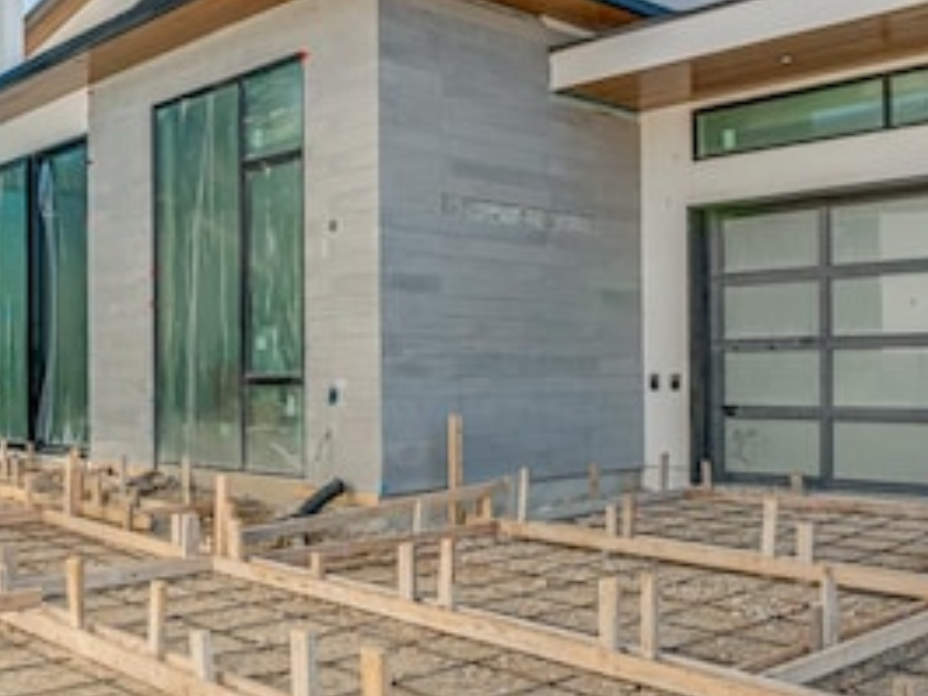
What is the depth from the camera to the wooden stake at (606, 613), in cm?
398.8
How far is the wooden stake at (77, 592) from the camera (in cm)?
440.6
